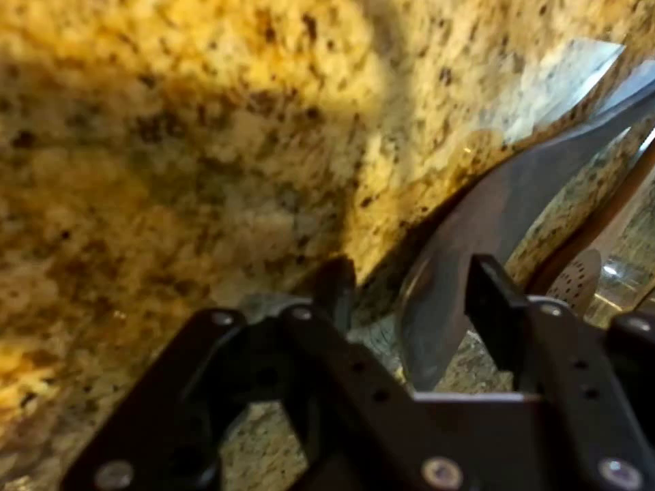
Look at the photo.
Q1. Tell me if pixel x=593, y=254 is farther away than pixel x=395, y=391. Return JSON.
A1. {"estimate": true}

Q2. Give me the depth of pixel x=284, y=380. (in mm) Return JSON.
A2. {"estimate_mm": 93}

Q3. Estimate the distance between the camera and pixel x=628, y=372. (in mm) Return JSON.
A3. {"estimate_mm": 95}

Q4. what is distance between pixel x=395, y=391 and pixel x=144, y=380
(in mm) Return JSON.
A4. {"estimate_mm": 49}

Q5. does pixel x=29, y=105 sit further than 200 millimeters away from the lens
Return JSON.
A5. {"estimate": false}

Q6. From the viewpoint of this shot, is pixel x=130, y=20 under 200 millimeters away? Return JSON.
A6. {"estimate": true}

Q7. How far is pixel x=284, y=380 located from pixel x=628, y=372, in mm? Return JSON.
A7. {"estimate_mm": 65}

Q8. Let me know the depth of pixel x=144, y=380. (in mm) Return JSON.
A8. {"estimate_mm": 98}

